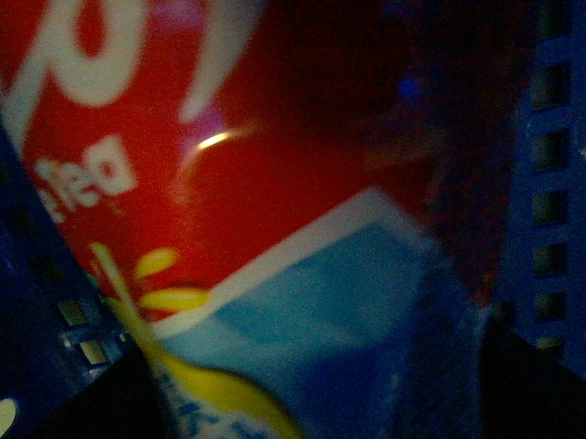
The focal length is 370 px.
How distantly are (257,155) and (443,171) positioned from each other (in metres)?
0.031

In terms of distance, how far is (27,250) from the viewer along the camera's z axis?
0.089 m

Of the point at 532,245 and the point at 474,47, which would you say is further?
the point at 532,245

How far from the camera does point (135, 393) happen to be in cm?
6.8

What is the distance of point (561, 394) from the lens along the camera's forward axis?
0.062 metres

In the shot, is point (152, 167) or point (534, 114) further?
point (534, 114)

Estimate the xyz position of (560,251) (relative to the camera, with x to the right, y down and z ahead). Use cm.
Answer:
(6.8, 0.7, 9.1)

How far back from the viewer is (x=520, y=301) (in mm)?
96

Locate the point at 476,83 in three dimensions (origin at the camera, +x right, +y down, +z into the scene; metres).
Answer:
(0.032, -0.024, 0.063)

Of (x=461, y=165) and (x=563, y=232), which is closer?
(x=461, y=165)

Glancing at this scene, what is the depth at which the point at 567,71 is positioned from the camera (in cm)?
7.6

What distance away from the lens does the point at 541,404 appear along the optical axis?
6.1cm

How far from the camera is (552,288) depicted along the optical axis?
9.5 cm

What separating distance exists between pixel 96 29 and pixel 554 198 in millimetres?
99

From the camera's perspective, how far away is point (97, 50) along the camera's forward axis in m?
0.049

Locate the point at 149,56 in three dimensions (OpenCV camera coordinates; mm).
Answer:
(-19, -23, 49)

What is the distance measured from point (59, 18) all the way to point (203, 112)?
0.073 feet

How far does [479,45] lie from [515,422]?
0.068 m

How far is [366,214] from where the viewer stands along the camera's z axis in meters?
0.056
